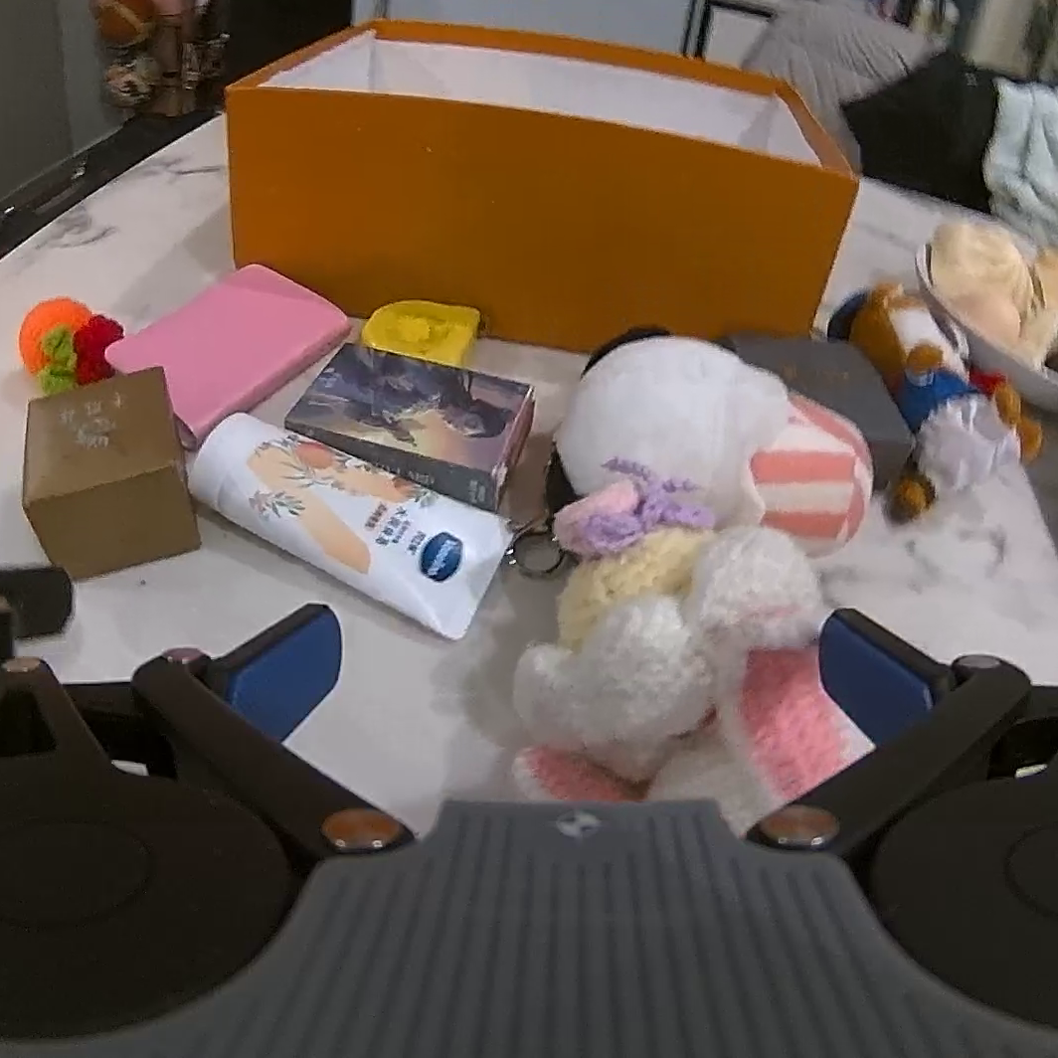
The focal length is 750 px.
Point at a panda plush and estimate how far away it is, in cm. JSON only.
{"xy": [676, 403], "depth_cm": 23.9}
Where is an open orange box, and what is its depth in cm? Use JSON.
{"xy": [537, 224], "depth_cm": 32.4}
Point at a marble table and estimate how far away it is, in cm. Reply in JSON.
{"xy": [974, 552], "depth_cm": 29.8}
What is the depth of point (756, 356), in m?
0.33
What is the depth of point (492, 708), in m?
0.22
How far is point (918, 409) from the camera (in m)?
0.32
